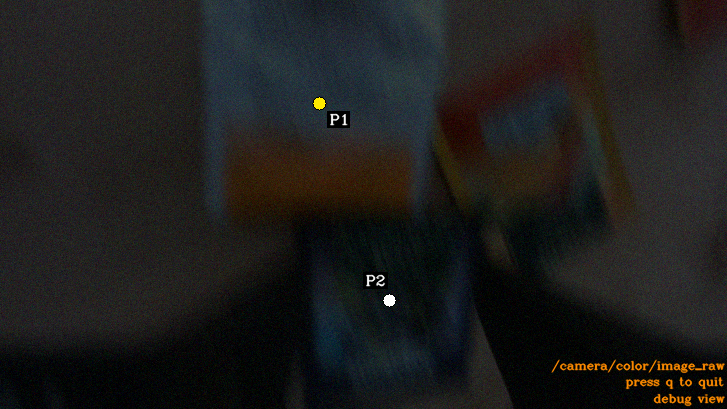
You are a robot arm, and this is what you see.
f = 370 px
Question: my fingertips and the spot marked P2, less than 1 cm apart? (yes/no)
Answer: no

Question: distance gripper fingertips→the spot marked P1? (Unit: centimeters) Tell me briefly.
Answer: Close to 5.3 cm.

